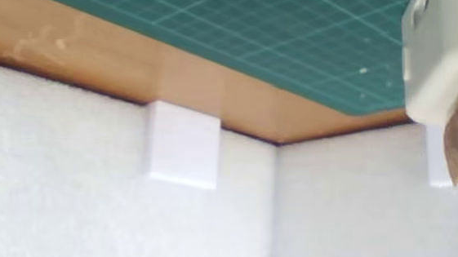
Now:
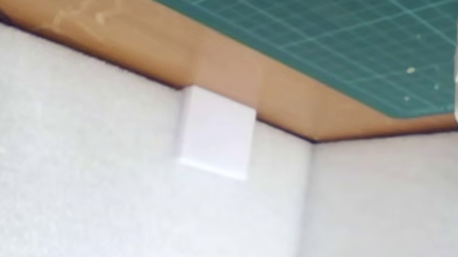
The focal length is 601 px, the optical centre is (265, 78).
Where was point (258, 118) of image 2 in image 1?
[222, 127]
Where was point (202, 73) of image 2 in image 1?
[165, 88]
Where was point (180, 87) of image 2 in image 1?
[144, 103]
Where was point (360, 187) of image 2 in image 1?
[325, 185]
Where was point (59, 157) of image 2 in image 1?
[29, 184]
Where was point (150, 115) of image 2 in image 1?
[116, 134]
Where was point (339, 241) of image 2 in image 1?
[309, 239]
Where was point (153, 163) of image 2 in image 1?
[123, 181]
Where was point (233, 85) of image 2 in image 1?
[196, 97]
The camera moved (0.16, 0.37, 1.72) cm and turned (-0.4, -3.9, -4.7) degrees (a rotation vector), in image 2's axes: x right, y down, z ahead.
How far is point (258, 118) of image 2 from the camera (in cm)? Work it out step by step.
Match in image 1: (222, 127)
Lens distortion: small
Corrected for the turn = (222, 127) rotated by (0.4, 3.9, 4.7) degrees = (259, 121)
Shift in y = 121 - 118 = 3 px, too small to triangulate
Depth: about 54.0 cm
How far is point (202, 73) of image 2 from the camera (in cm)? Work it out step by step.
Match in image 1: (165, 88)
Lens distortion: small
Corrected for the turn = (165, 88) rotated by (0.4, 3.9, 4.7) degrees = (206, 77)
Shift in x = 206 - 202 = 4 px, too small to triangulate
Depth: about 45.4 cm
